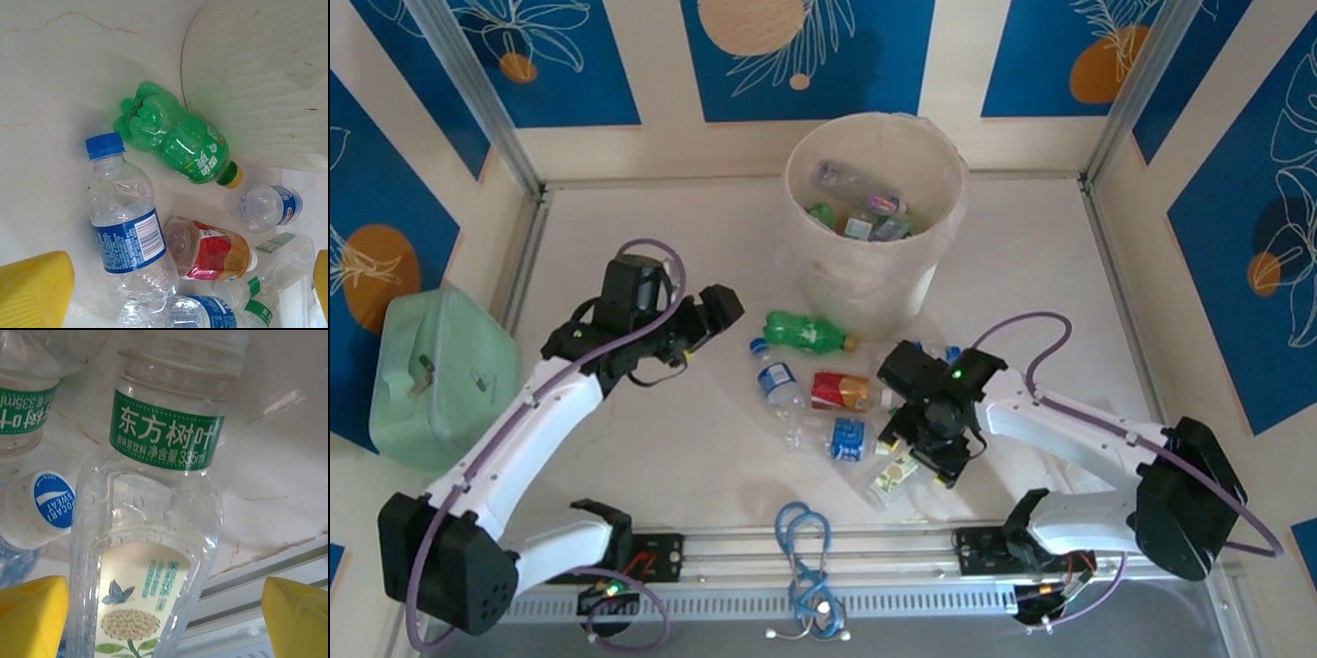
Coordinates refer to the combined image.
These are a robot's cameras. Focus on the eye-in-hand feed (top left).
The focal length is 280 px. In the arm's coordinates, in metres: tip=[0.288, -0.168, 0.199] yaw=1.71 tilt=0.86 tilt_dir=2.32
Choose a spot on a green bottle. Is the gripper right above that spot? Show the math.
Green bottle: at (173, 140)
Spot straight below the gripper: (37, 205)
Gap right in the image: about 0.097 m
Gap up in the image: about 0.052 m
Image right, in the arm's axes = (cos(yaw), sin(yaw)) = (cos(1.71), sin(1.71)) = (-0.139, 0.990)
Image up, in the arm's axes = (-sin(yaw), cos(yaw)) = (-0.990, -0.139)
Move = gap right * image right + gap up * image up = 0.097 * (-0.139, 0.990) + 0.052 * (-0.990, -0.139) = (-0.065, 0.089) m
Target = tip + move = (0.288, -0.168) + (-0.065, 0.089) = (0.223, -0.079) m
Distance to move = sqrt((-0.065)^2 + 0.089^2) = 0.110 m
Lined up (within 0.02 m)? 0.110 >= 0.02, so no
